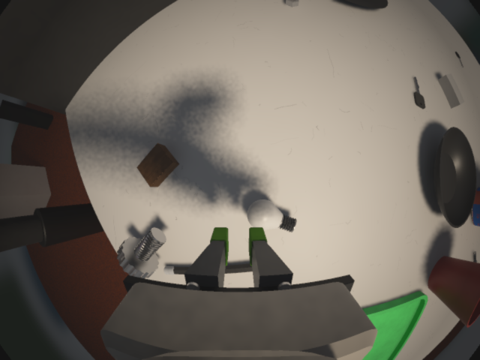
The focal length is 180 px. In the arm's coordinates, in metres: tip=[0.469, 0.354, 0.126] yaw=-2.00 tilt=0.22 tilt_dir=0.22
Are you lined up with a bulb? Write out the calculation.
Bulb: at (269, 217)
Where the gripper would land: (246, 222)
Error right in the image ~ 0.022 m
Error up in the image ~ 0.010 m
Image right, in the arm's axes = (cos(yaw), sin(yaw)) = (cos(-2.00), sin(-2.00)) = (-0.416, -0.909)
Image up, in the arm's axes = (-sin(yaw), cos(yaw)) = (0.909, -0.416)
Move = error right * image right + error up * image up = 0.022 * (-0.416, -0.909) + 0.010 * (0.909, -0.416) = (0.000, -0.024) m
Target = tip + move = (0.469, 0.354) + (0.000, -0.024) = (0.469, 0.330) m
Distance to move = sqrt(0.000**2 + (-0.024)**2) = 0.024 m
Lined up (within 0.02 m)? 0.024 >= 0.02, so no
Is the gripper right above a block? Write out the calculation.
Block: at (157, 165)
Where the gripper would land: (246, 222)
Error right in the image ~ -0.088 m
Error up in the image ~ 0.056 m
Image right, in the arm's axes = (cos(yaw), sin(yaw)) = (cos(-2.00), sin(-2.00)) = (-0.416, -0.909)
Image up, in the arm's axes = (-sin(yaw), cos(yaw)) = (0.909, -0.416)
Move = error right * image right + error up * image up = -0.088 * (-0.416, -0.909) + 0.056 * (0.909, -0.416) = (0.088, 0.057) m
Target = tip + move = (0.469, 0.354) + (0.088, 0.057) = (0.557, 0.411) m
Distance to move = sqrt(0.088**2 + 0.057**2) = 0.105 m
Lined up (within 0.02 m)? 0.105 >= 0.02, so no
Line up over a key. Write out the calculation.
Key: at (418, 96)
Where the gripper would land: (246, 222)
Error right in the image ~ 0.247 m
Error up in the image ~ 0.158 m
Image right, in the arm's axes = (cos(yaw), sin(yaw)) = (cos(-2.00), sin(-2.00)) = (-0.416, -0.909)
Image up, in the arm's axes = (-sin(yaw), cos(yaw)) = (0.909, -0.416)
Move = error right * image right + error up * image up = 0.247 * (-0.416, -0.909) + 0.158 * (0.909, -0.416) = (0.041, -0.290) m
Target = tip + move = (0.469, 0.354) + (0.041, -0.290) = (0.510, 0.064) m
Distance to move = sqrt(0.041**2 + (-0.290)**2) = 0.293 m
Already lined up (within 0.02 m)? 0.293 >= 0.02, so no
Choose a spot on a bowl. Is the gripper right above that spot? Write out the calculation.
Bowl: at (443, 177)
Where the gripper would land: (246, 222)
Error right in the image ~ 0.285 m
Error up in the image ~ 0.045 m
Image right, in the arm's axes = (cos(yaw), sin(yaw)) = (cos(-2.00), sin(-2.00)) = (-0.416, -0.909)
Image up, in the arm's axes = (-sin(yaw), cos(yaw)) = (0.909, -0.416)
Move = error right * image right + error up * image up = 0.285 * (-0.416, -0.909) + 0.045 * (0.909, -0.416) = (-0.078, -0.278) m
Target = tip + move = (0.469, 0.354) + (-0.078, -0.278) = (0.391, 0.076) m
Distance to move = sqrt((-0.078)**2 + (-0.278)**2) = 0.289 m
Lined up (within 0.02 m)? 0.289 >= 0.02, so no
